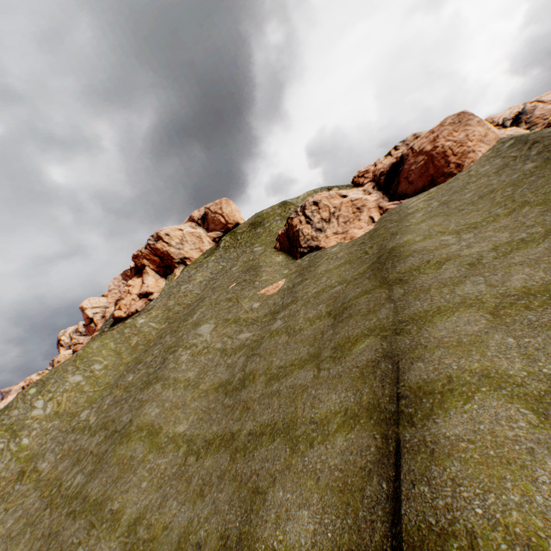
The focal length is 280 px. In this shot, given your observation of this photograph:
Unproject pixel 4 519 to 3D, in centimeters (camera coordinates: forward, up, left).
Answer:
(1509, -1337, 1483)

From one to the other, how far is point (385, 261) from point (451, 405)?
30.1ft

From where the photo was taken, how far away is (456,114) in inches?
928

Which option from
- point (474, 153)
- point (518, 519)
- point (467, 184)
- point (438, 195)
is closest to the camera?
point (518, 519)

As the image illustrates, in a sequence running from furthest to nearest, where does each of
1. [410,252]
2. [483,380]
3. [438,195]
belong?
1. [438,195]
2. [410,252]
3. [483,380]

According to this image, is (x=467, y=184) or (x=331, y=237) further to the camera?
(x=331, y=237)

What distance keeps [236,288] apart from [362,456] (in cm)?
2368

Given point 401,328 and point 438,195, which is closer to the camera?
point 401,328

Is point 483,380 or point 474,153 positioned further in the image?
point 474,153

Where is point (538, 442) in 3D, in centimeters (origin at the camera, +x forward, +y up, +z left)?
(446, -271, -426)

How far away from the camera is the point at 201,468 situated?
1057cm

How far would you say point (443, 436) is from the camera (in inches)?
211

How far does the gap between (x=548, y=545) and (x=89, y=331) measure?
253 feet

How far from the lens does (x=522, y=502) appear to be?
150 inches

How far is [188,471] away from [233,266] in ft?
103

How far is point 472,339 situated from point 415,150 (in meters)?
25.0

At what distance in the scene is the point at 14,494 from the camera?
1667cm

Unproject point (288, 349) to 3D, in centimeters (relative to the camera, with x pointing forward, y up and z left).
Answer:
(1395, -377, -68)

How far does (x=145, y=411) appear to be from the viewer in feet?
54.2

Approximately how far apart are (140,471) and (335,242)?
877 inches

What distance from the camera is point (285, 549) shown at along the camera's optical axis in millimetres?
6000

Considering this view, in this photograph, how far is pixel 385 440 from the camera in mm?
6398

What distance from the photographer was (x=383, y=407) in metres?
7.20
